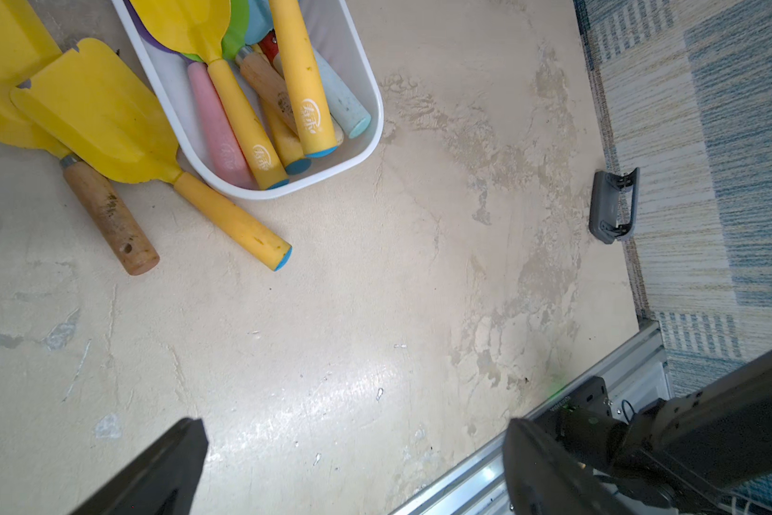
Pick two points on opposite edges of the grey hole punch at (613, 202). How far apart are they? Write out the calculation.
Physical span: about 10.9 cm
Endpoints: (610, 243), (616, 174)
Span in the image = sqrt((616 - 610)^2 + (243 - 174)^2) = 69 px
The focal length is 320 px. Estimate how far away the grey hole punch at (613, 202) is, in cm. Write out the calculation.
Distance from the camera = focal length * physical span / span in the image = 320 * 10.9 / 69 = 50.6 cm
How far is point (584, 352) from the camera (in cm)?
47.1
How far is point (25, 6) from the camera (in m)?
0.210
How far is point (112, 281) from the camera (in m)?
0.231
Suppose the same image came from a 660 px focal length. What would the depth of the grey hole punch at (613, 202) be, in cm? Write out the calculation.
Distance from the camera = focal length * physical span / span in the image = 660 * 10.9 / 69 = 104.3 cm
